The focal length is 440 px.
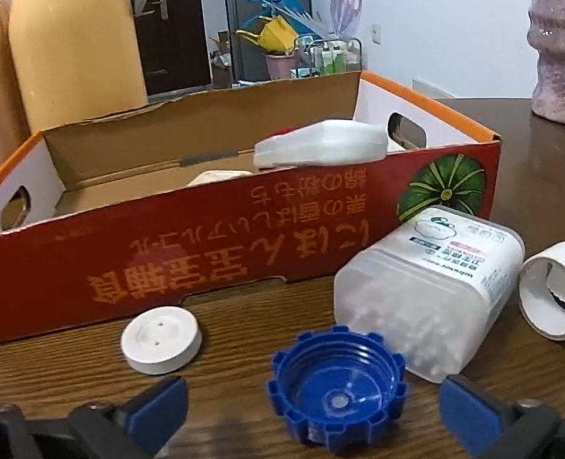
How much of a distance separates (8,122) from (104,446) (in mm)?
433

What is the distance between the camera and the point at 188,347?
197mm

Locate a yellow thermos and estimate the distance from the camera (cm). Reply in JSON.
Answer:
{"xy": [74, 16], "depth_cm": 35.5}

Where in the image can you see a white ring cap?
(562, 289)

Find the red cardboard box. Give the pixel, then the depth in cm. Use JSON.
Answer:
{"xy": [212, 256], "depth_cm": 22.2}

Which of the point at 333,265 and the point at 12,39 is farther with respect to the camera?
the point at 12,39

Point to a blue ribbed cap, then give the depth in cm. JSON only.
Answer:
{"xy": [336, 397], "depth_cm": 16.6}

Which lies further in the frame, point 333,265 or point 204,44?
point 204,44

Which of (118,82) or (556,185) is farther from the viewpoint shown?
(118,82)

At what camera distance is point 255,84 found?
401 millimetres

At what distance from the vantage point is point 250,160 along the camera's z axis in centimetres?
41.4

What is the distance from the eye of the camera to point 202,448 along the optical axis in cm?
15.8

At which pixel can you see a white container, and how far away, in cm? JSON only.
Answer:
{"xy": [324, 145], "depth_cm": 15.5}

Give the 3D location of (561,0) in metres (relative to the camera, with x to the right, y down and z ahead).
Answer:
(0.329, -0.291, 0.402)

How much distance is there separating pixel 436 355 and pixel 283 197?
102mm

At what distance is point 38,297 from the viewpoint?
0.689 ft

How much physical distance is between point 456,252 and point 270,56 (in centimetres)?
261.9

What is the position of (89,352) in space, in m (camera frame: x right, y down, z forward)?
(-0.104, 0.063, 0.211)

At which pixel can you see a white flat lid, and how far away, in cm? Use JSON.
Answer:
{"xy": [161, 338], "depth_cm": 20.2}

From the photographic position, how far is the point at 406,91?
0.33 m

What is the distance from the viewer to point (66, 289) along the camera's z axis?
0.696 feet

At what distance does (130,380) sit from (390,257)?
0.13 meters

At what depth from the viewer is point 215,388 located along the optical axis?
18.5 cm
